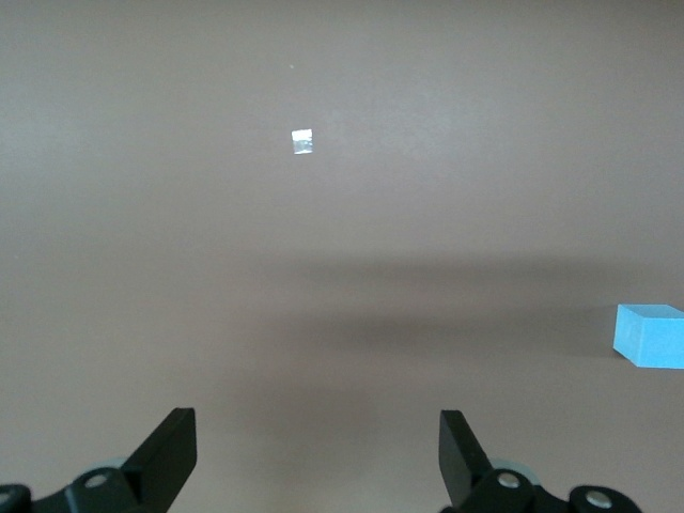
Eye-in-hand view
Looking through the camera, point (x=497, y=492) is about 10 cm away.
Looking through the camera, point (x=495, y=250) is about 53 cm away.
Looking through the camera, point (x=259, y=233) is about 56 cm away.
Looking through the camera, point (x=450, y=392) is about 58 cm away.
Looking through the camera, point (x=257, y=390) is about 61 cm away.
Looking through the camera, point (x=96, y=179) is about 58 cm away.
